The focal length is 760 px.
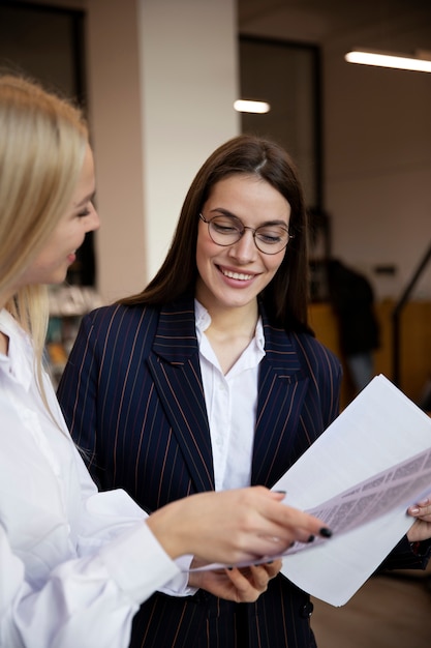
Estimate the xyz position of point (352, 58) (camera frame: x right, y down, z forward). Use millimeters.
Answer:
(968, -1867, 5379)

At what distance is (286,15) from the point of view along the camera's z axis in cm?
861

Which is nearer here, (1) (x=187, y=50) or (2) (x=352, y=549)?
(2) (x=352, y=549)

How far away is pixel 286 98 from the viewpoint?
9.19 meters

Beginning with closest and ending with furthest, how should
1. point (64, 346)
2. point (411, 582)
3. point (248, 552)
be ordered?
point (248, 552) → point (411, 582) → point (64, 346)

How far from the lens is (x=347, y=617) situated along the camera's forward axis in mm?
3514

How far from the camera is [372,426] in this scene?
1328mm

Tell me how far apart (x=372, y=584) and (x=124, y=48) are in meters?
3.49

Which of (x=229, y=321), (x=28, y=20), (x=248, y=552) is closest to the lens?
(x=248, y=552)

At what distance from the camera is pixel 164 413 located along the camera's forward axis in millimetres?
1501

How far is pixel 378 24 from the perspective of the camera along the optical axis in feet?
28.5

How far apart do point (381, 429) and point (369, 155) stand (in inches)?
322

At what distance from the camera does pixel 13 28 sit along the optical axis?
7.00 meters

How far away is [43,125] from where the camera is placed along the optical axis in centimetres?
93

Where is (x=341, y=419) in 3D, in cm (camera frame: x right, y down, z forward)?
(22, 17, 133)

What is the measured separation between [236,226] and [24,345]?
0.55 meters

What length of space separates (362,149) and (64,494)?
8.62 m

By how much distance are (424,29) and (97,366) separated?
8.39 metres

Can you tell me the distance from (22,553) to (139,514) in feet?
0.97

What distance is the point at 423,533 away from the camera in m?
1.44

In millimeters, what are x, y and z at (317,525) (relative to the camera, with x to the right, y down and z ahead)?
(118, 232, 882)

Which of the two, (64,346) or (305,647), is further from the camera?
(64,346)

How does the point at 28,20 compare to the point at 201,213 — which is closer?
the point at 201,213
